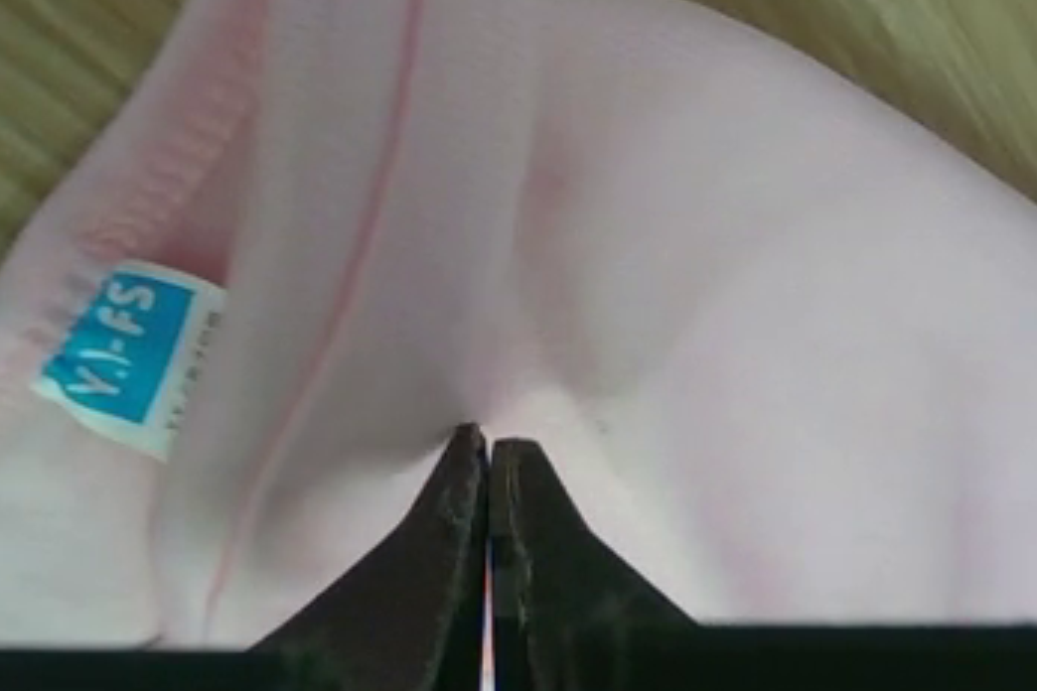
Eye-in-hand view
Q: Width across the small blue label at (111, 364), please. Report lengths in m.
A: Around 0.012m across.
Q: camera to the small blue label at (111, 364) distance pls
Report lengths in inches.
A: Roughly 5.8in.
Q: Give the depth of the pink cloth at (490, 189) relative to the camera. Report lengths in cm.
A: Around 13.3cm.
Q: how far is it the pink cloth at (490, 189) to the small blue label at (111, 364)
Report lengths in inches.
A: Around 2.1in.
